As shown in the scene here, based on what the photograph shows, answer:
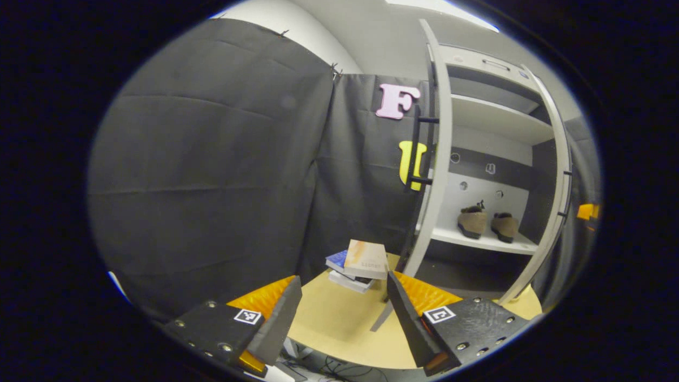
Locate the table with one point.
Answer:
(338,319)

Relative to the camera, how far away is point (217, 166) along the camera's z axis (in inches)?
21.27

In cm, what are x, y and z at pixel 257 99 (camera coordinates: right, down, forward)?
(-37.5, -47.6, 61.5)

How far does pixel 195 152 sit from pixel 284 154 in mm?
461

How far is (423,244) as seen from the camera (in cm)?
20.6

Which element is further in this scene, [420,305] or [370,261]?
[370,261]

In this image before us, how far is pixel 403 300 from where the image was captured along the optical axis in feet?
0.30

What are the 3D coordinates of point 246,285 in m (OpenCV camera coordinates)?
(-0.495, 0.567, 0.688)

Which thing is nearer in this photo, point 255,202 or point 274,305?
point 274,305

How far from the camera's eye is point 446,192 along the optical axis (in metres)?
0.59

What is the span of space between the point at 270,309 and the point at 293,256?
3.295 feet

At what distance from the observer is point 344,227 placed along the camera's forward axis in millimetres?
1059

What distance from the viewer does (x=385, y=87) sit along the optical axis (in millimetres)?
977

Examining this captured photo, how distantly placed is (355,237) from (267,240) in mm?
550

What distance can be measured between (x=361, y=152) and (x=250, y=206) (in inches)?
28.56

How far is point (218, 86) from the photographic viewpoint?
16.81 inches

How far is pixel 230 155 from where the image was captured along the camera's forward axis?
581 mm

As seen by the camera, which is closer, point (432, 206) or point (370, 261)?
point (432, 206)
